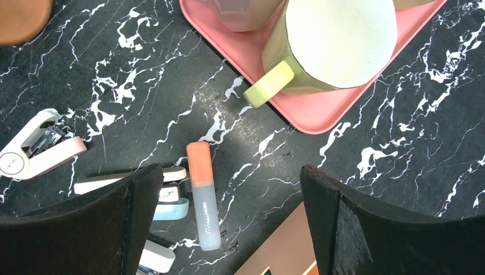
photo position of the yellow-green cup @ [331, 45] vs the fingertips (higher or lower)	Higher
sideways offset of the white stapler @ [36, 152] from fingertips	Left by 7.3 inches
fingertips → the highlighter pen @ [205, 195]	4.8 inches
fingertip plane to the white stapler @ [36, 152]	2.3 inches
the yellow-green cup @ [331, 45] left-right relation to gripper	Right
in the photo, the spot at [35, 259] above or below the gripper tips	Below
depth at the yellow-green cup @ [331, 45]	6.7 inches
